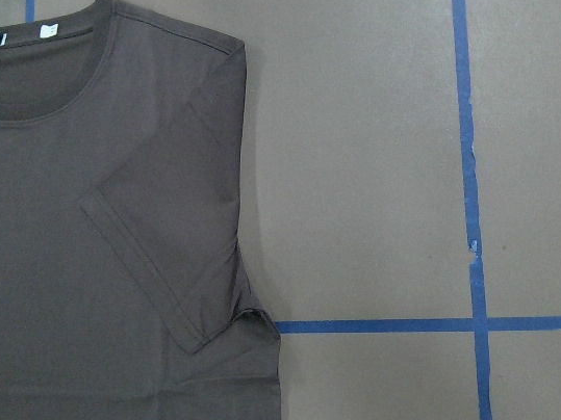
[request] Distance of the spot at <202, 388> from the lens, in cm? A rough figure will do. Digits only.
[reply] 40
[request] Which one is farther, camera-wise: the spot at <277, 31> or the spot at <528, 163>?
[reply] spot at <277, 31>
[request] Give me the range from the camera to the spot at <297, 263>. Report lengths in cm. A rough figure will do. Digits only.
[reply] 39
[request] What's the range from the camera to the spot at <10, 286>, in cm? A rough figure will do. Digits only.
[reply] 45
